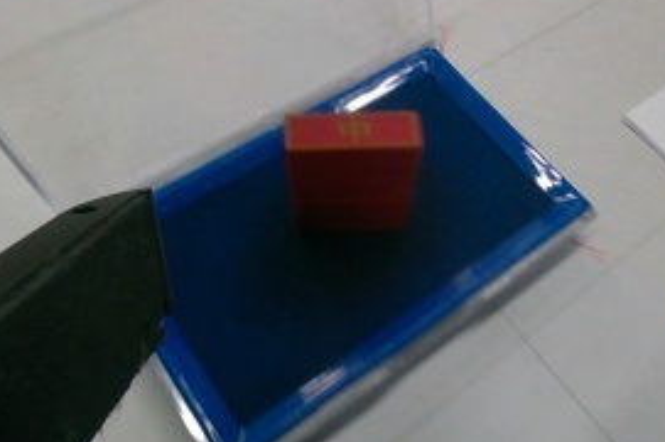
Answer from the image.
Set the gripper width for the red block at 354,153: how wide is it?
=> Around 3.3 centimetres
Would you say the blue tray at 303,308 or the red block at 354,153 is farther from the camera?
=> The blue tray
